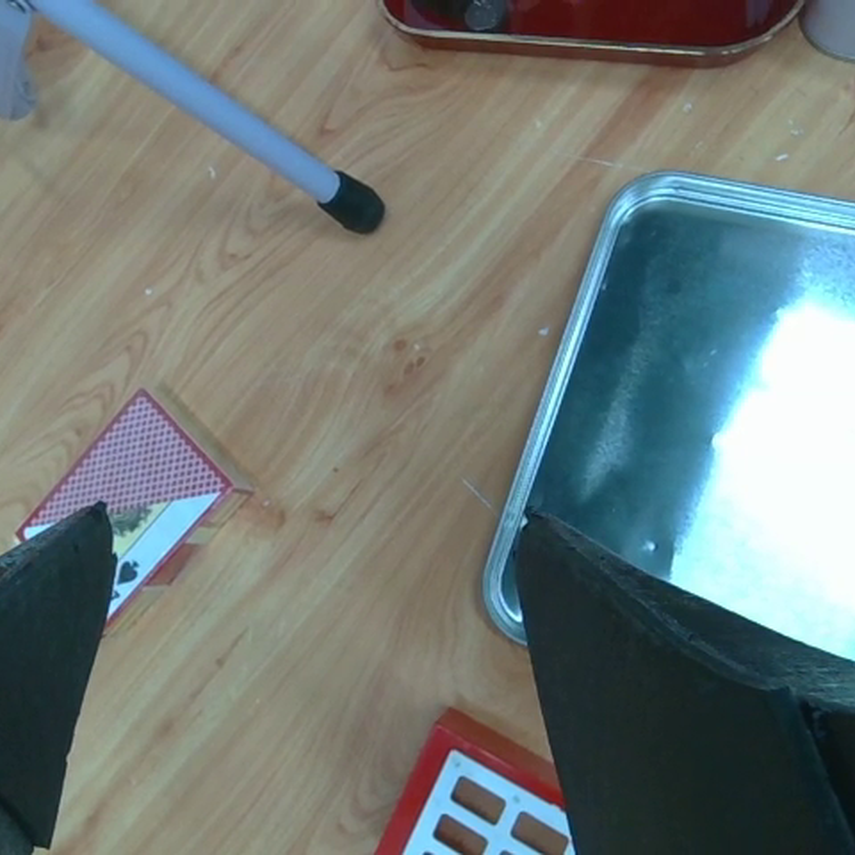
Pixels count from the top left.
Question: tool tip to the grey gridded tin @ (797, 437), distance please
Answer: About 20.8 cm.

